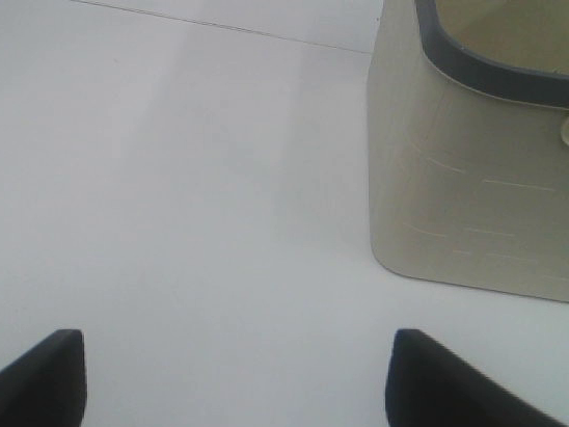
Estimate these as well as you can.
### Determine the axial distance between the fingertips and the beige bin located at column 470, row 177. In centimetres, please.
24.0 centimetres along the approach axis.

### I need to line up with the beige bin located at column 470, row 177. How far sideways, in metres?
Approximately 0.163 metres right.

